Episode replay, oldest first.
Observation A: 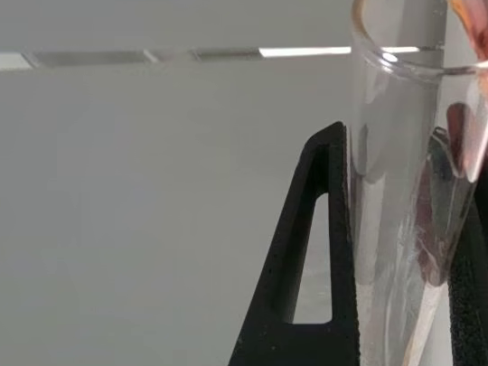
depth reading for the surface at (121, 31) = 15.0 inches.
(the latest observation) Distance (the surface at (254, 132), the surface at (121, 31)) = 4.4 inches.
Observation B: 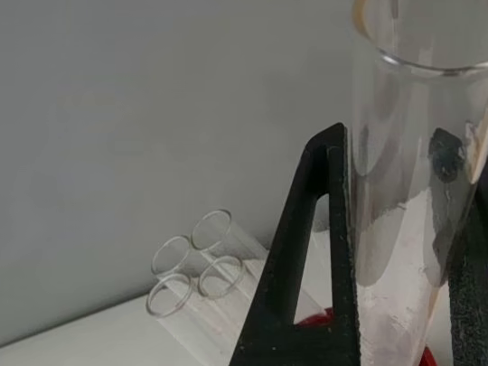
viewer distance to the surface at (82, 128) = 11.9 inches.
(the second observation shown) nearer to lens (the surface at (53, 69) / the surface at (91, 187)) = The surface at (53, 69).
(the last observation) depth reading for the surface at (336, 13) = 11.0 inches.
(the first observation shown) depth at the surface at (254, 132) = 16.8 inches.
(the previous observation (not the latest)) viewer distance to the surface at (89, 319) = 17.0 inches.
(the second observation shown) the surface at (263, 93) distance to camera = 12.2 inches.
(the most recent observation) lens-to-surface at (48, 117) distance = 11.6 inches.
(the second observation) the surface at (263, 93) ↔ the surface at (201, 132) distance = 1.6 inches.
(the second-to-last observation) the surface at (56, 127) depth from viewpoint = 15.3 inches.
